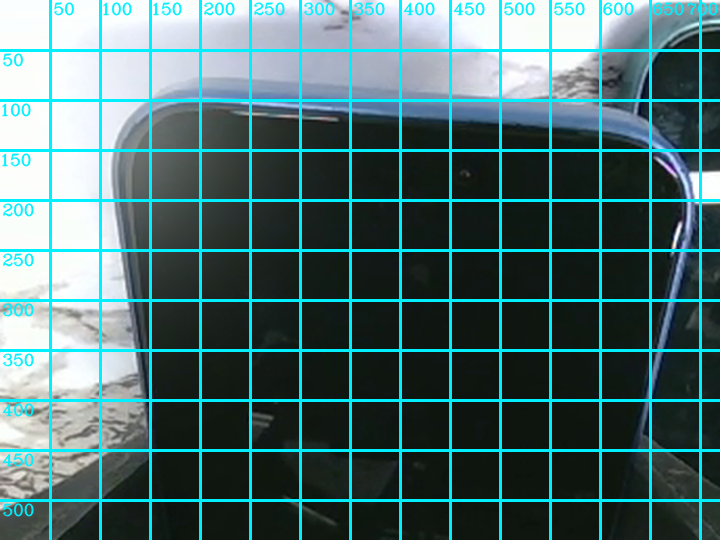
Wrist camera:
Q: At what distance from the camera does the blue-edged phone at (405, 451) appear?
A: From the viewpoint of this photo, the blue-edged phone at (405, 451) is 12.2cm away.
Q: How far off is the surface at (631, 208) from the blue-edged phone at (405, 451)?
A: The straight-line distance between the blue-edged phone at (405, 451) and the surface at (631, 208) is 4.9cm.
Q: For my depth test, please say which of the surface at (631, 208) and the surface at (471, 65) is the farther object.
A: Out of the surface at (631, 208) and the surface at (471, 65), the one further from the camera is the surface at (471, 65).
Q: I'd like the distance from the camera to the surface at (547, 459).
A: The camera is separated from the surface at (547, 459) by 11.9cm.
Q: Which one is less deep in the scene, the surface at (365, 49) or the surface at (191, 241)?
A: Between the surface at (365, 49) and the surface at (191, 241), the one that comes first in depth is the surface at (191, 241).
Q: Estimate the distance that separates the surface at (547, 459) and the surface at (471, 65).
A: Going straight from the surface at (547, 459) to the surface at (471, 65) covers 6.8cm.
